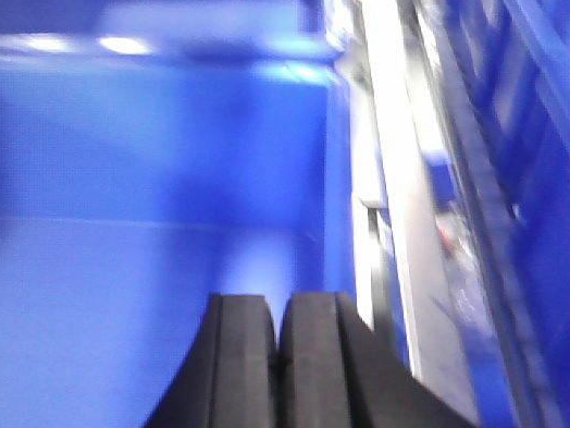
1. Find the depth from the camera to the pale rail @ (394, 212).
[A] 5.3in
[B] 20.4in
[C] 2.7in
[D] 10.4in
B
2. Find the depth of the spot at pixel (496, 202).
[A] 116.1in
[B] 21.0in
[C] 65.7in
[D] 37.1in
B
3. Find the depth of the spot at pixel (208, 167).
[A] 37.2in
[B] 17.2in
B
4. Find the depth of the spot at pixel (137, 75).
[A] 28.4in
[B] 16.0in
B
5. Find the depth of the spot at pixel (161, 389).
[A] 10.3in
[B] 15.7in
B
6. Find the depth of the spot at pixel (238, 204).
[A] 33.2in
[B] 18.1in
B
